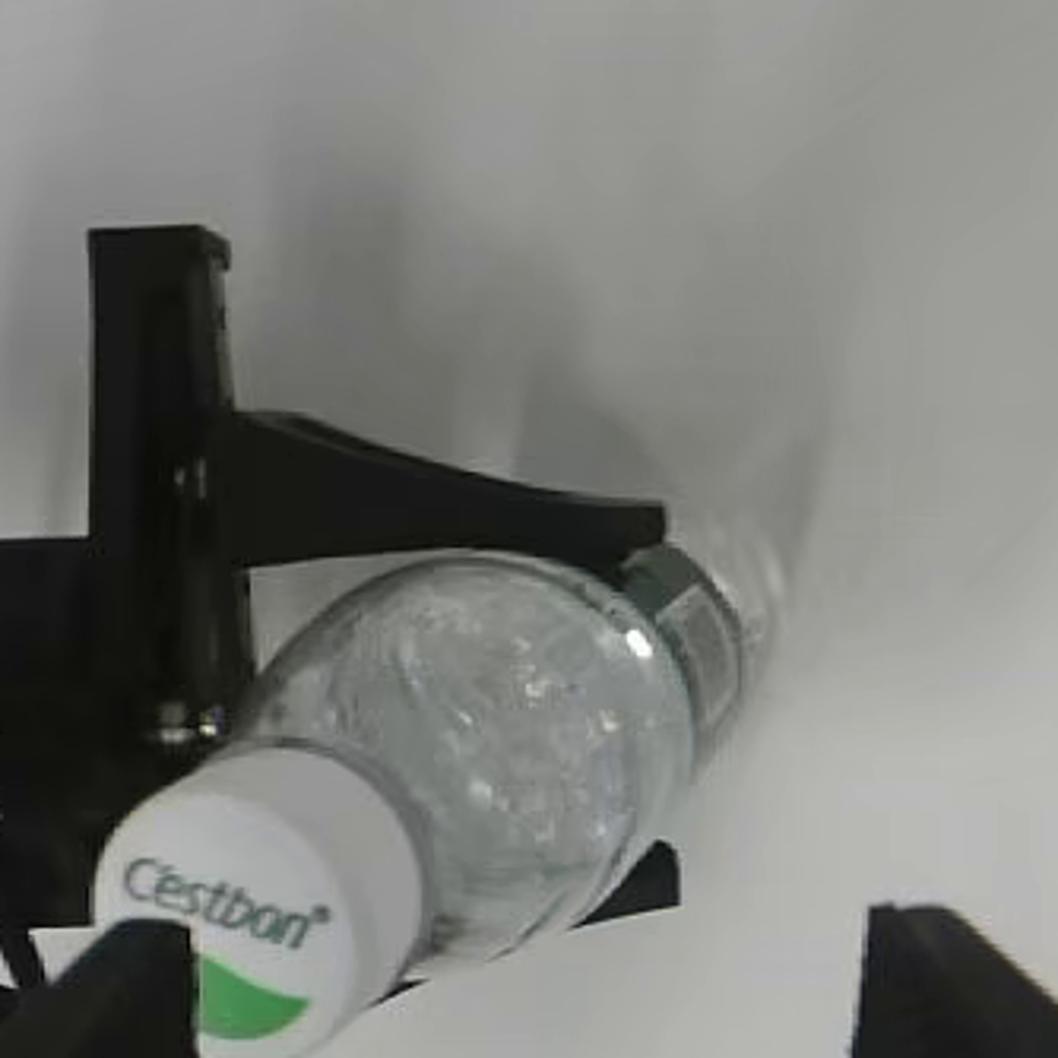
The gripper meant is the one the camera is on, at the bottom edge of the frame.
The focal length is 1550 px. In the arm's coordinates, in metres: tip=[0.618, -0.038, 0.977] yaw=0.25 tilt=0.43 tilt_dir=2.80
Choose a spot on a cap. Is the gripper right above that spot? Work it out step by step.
Cap: pixel (258, 894)
Going straight down, the gripper lands at: (890, 630)
Gap right in the picture ≈ -0.044 m
Gap up in the picture ≈ -0.004 m
Picture right, in the arm's axes = (cos(yaw), sin(yaw)) = (cos(0.25), sin(0.25)) = (0.969, 0.247)
Picture up, in the arm's axes = (-sin(yaw), cos(yaw)) = (-0.247, 0.969)
Move = gap right × picture right + gap up × picture up = -0.044 × (0.969, 0.247) + (-0.004) × (-0.247, 0.969) = (-0.042, -0.015) m
Goal = tip + move = (0.618, -0.038) + (-0.042, -0.015) = (0.576, -0.053) m
Length of the move = √((-0.042)² + (-0.015)²) = 0.045 m
Lined up (within 0.02 m)? 0.045 ≥ 0.02, so no
